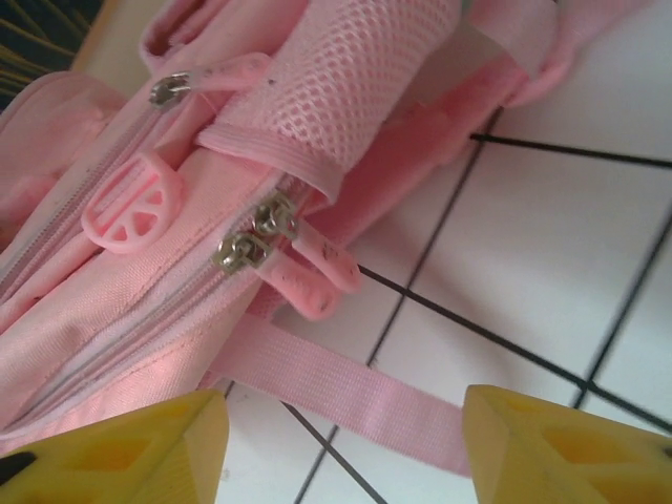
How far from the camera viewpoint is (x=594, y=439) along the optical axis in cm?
6.9

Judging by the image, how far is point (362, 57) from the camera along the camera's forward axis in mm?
130

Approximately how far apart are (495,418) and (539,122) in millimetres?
192

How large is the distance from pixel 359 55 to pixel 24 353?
159 mm

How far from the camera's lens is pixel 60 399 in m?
0.159

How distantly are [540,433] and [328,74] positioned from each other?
4.41 inches

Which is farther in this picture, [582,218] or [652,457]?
[582,218]

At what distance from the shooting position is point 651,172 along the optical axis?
178mm

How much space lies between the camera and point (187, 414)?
77mm

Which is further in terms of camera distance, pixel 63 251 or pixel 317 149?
pixel 63 251

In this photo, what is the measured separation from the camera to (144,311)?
0.139 metres

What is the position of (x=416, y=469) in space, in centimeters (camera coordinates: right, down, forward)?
(3.9, 10.4, 20.0)

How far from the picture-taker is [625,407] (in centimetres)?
15.8

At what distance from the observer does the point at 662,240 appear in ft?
0.550

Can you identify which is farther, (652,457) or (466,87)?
(466,87)

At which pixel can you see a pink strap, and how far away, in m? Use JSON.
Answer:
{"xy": [357, 403], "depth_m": 0.163}

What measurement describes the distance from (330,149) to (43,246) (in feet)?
0.398

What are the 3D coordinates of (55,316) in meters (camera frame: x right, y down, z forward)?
(-0.100, 0.021, 0.147)
